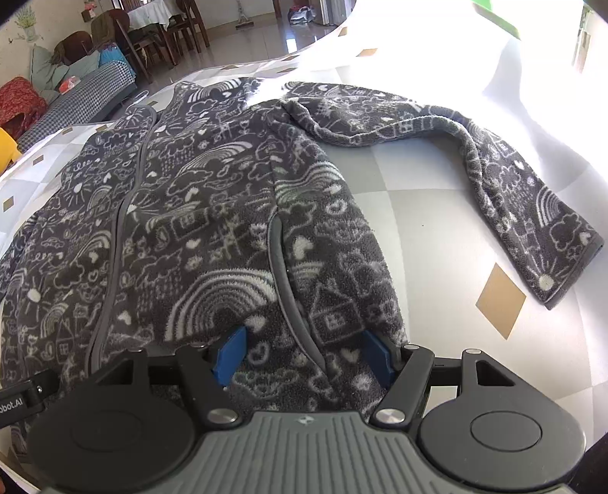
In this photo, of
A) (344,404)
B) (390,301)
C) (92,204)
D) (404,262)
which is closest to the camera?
(344,404)

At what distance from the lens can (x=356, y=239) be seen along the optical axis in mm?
172

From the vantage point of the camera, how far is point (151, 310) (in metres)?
0.161

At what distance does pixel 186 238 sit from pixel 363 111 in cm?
21.9

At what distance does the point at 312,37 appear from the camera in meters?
2.049

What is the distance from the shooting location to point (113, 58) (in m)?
1.421

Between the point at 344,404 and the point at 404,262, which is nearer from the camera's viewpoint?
the point at 344,404

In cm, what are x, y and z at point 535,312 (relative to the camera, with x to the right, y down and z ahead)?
(17.7, 4.7, 16.1)

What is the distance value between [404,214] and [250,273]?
0.375 feet

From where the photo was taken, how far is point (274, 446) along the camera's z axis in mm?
46

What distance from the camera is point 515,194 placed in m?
0.204

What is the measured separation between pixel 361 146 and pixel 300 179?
0.070 metres

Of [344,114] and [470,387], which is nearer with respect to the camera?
[470,387]

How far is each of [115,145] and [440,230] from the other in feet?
1.431

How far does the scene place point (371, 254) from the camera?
0.169 metres

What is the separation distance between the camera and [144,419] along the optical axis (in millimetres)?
48

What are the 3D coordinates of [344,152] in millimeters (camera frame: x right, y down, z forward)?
(35, -83, 241)

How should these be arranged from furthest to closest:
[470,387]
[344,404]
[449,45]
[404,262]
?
[449,45], [404,262], [344,404], [470,387]

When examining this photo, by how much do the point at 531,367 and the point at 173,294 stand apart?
0.250 metres

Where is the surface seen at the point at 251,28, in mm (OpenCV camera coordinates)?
(-702, -2942, 2954)

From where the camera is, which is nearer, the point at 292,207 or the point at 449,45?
the point at 292,207

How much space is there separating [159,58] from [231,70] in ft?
7.453

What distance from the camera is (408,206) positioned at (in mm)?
200
